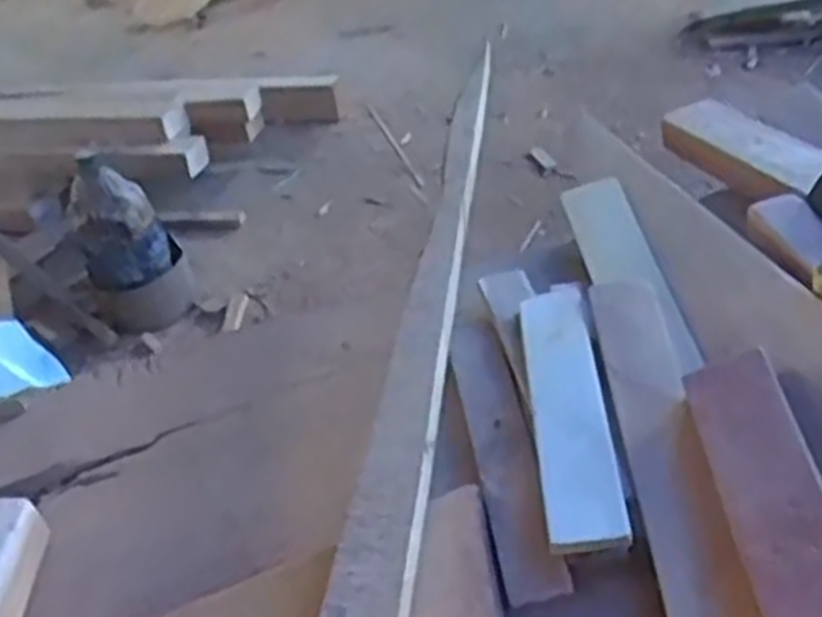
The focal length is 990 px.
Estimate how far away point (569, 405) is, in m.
0.592
